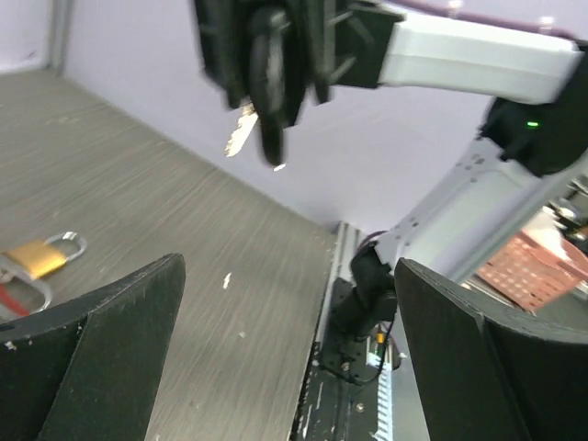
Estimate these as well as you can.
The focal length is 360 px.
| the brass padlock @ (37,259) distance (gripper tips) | 38.0 cm |
